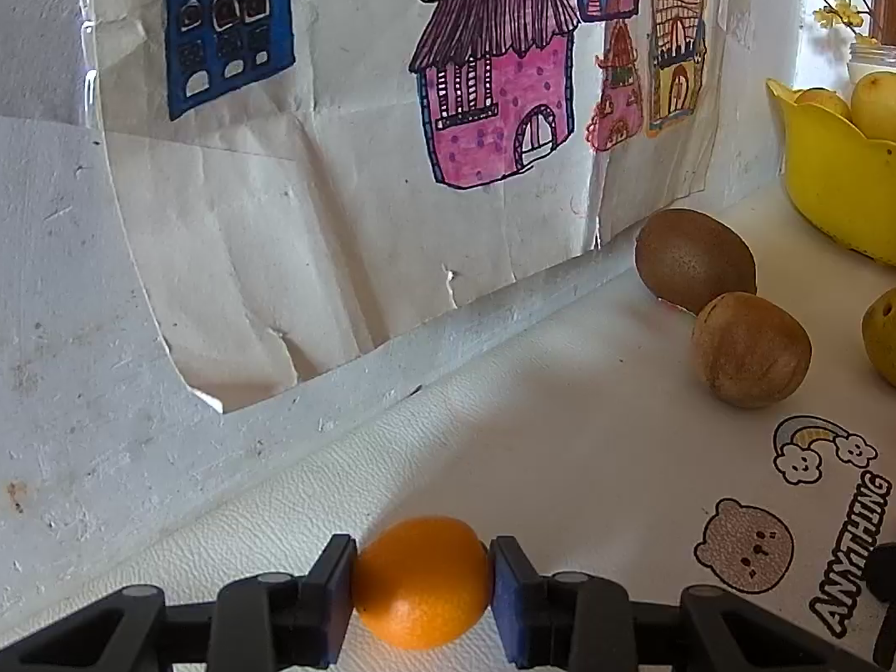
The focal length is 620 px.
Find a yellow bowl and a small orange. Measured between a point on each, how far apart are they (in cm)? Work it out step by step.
Yellow bowl: at (890, 203), depth ≈ 30.7 cm
Small orange: at (422, 576), depth ≈ 13.3 cm
Difference in the image plane ≈ 35.4 cm
Depth difference = 30.7 − 13.3 = 17.4 cm
Straight-line distance = √(difference in the image plane² + depth difference²) = √(35.4² + 17.4²) = 39.4 cm
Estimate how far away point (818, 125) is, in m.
0.325
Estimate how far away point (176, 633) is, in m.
0.092
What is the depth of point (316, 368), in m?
0.159
